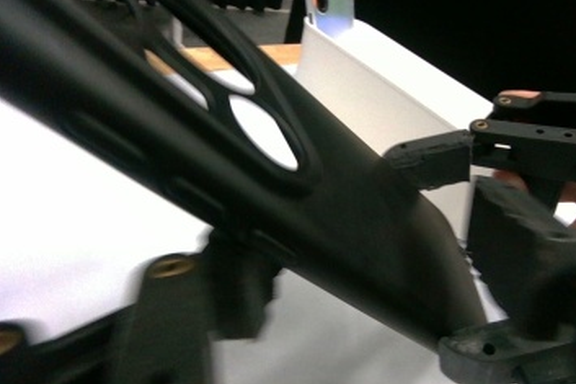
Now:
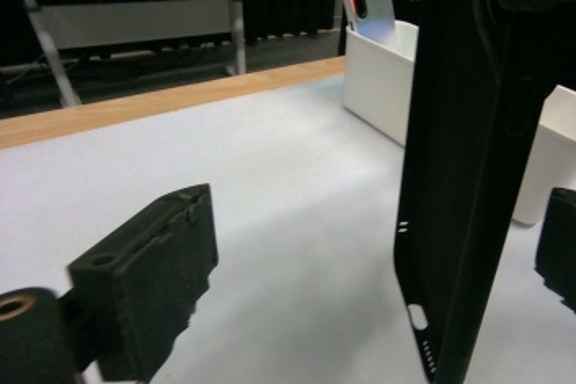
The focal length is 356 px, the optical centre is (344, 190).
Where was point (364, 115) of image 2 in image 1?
hidden
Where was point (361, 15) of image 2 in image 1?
[321, 9]
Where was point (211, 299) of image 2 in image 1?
hidden
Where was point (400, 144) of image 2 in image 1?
hidden
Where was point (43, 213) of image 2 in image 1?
out of view
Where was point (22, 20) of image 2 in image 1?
out of view
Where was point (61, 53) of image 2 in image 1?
out of view
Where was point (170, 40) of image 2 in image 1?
out of view
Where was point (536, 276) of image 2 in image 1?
hidden
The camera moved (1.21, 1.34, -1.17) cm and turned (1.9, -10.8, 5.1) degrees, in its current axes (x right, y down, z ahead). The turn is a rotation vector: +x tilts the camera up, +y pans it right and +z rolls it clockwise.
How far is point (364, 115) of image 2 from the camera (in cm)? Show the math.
Match in image 1: hidden, so can't triangulate
Estimated depth: about 41.0 cm
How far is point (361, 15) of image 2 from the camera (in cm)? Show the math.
Match in image 1: (321, 9)
Lens distortion: small
With the camera's turn undone = (321, 9) rotated by (-1.9, 10.8, -5.1) degrees = (373, 23)
Disparity in x = 373 - 361 = 12 px
Pixels from centre = 373 - 344 = 29 px
Depth = (focal length * move right - pixels from centre * move ahead) / disparity = (356 * 1.21 - 29 * (-1.17)) / 12 = (430.76 - (-33.93)) / 12 = 464.69 / 12 = 38.7 cm
